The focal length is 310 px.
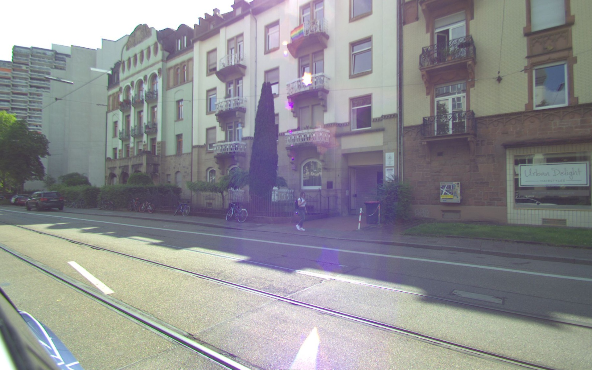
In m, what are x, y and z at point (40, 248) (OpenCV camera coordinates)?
(-6.73, 1.69, 8.23)

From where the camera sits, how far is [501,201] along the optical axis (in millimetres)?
14413

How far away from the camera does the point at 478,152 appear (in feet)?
49.4

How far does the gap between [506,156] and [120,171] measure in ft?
116

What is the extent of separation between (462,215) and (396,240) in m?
7.07

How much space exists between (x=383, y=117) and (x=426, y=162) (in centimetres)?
347

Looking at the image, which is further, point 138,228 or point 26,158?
point 26,158

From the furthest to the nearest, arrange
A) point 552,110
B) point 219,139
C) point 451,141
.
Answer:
point 219,139 > point 451,141 > point 552,110

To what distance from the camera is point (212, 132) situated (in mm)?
28322

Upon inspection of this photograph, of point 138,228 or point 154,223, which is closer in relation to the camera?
point 138,228

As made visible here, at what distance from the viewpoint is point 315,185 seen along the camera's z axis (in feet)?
69.7

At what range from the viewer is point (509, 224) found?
1378 centimetres

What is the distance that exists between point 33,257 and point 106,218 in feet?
44.5

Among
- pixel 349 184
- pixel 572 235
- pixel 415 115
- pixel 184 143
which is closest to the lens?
pixel 572 235

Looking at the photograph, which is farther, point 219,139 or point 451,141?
point 219,139

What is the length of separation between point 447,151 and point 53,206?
102ft

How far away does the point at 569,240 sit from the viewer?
8.94 metres

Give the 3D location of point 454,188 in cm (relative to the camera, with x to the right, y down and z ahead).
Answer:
(812, 20, 1536)

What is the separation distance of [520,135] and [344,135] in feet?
28.9

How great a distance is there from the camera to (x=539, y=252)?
8.25 meters

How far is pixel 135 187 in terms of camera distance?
82.6 ft

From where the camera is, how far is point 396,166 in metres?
17.3

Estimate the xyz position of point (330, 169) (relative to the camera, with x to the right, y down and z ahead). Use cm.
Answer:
(248, -91, 1976)
